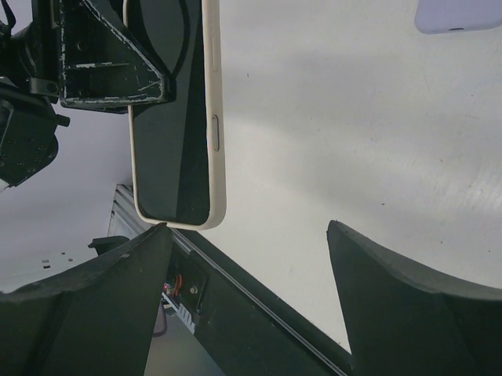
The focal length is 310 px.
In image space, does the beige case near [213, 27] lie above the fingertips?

yes

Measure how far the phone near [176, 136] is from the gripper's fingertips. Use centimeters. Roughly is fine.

around 7 centimetres

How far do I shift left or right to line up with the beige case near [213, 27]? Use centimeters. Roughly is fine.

left: 2 centimetres

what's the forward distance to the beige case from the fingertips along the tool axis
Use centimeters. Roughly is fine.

around 8 centimetres

